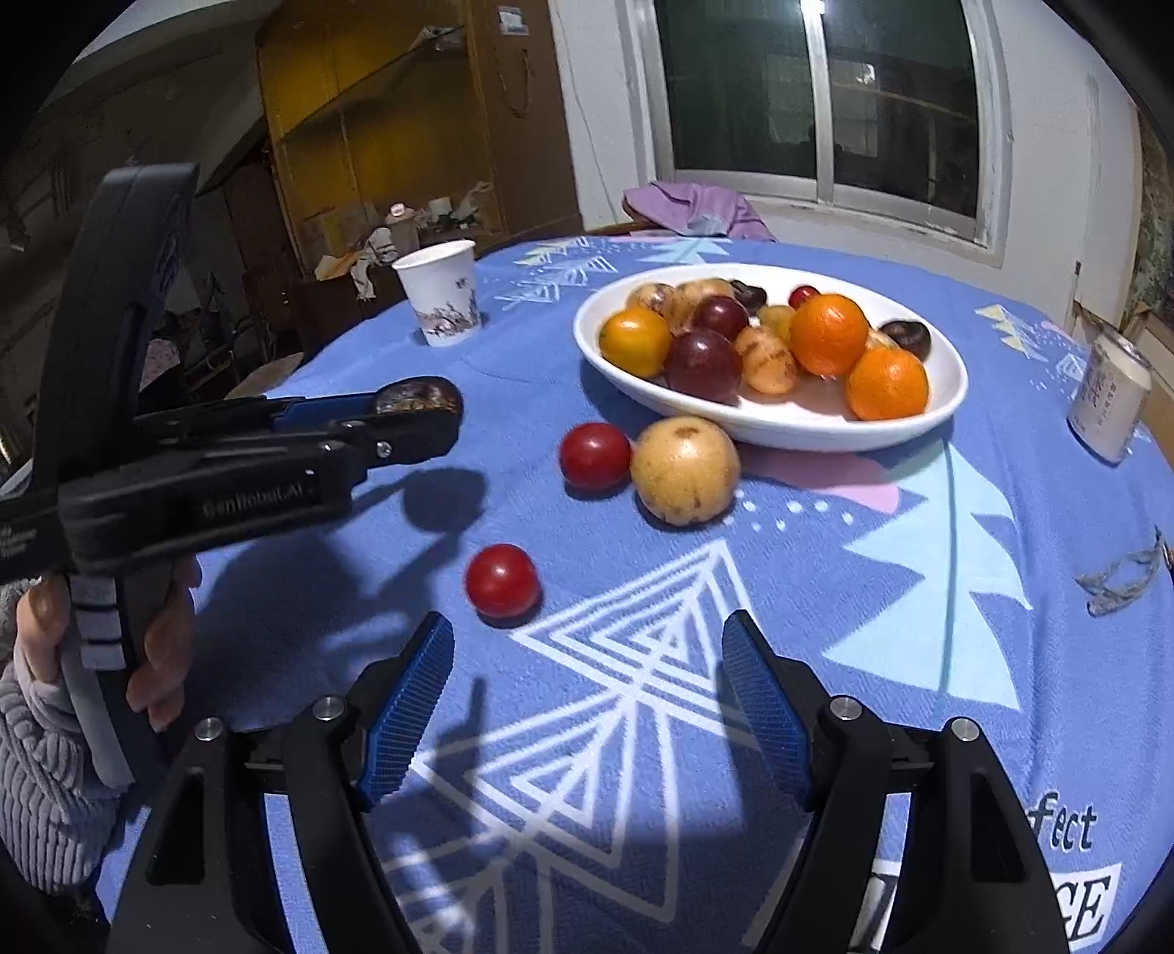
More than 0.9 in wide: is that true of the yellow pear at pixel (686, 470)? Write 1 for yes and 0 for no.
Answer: 1
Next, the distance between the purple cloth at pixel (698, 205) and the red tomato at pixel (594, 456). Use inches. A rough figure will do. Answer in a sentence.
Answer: The real-world distance between the purple cloth at pixel (698, 205) and the red tomato at pixel (594, 456) is approximately 42 in.
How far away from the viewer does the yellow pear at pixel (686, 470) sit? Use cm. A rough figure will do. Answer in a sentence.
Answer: The yellow pear at pixel (686, 470) sits 17 cm from the camera.
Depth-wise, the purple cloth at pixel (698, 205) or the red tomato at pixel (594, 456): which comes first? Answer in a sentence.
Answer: Between the purple cloth at pixel (698, 205) and the red tomato at pixel (594, 456), the lens is nearest to the red tomato.
